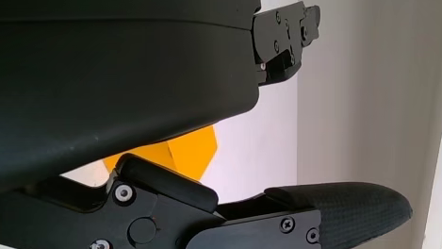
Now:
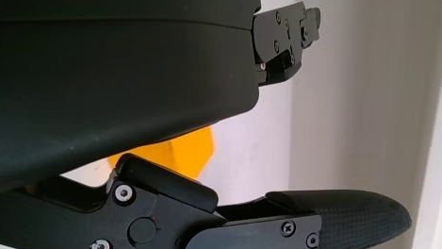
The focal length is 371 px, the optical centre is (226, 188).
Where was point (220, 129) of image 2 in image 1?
[222, 126]
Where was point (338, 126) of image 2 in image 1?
[346, 112]
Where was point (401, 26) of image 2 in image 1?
[409, 5]
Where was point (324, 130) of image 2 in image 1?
[331, 117]
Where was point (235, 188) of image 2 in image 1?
[241, 184]
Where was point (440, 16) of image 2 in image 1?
out of view
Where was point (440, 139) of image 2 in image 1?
out of view
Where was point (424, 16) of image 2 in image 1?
out of view
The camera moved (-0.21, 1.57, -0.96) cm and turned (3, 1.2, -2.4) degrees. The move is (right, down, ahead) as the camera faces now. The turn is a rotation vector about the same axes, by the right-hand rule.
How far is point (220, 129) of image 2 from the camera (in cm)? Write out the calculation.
Same point in image 1: (222, 126)
Lens distortion: small
Corrected for the turn = (222, 126) rotated by (-3, -1.2, 2.4) degrees = (216, 146)
Shift in y = 146 - 129 = 17 px
Pixels from centre = 146 - 188 = -42 px
Depth = (focal length * move down - pixels from centre * move ahead) / shift = (371 * 1.57 - (-42) * (-0.96)) / 17 = (582.47 - 40.32) / 17 = 542.15 / 17 = 31.9 cm
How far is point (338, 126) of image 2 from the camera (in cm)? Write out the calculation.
Same point in image 1: (346, 112)
Lens distortion: small
Corrected for the turn = (346, 112) rotated by (-3, -1.2, 2.4) degrees = (339, 137)
Shift in y = 137 - 126 = 11 px
Pixels from centre = 137 - 188 = -51 px
Depth = (focal length * move down - pixels from centre * move ahead) / shift = (371 * 1.57 - (-51) * (-0.96)) / 11 = (582.47 - 48.96) / 11 = 533.51 / 11 = 48.5 cm
